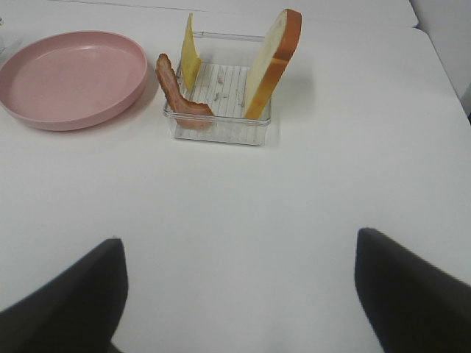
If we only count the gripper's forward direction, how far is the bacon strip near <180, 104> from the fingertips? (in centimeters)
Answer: 35.3
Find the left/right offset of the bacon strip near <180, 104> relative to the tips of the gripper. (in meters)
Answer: left 0.061
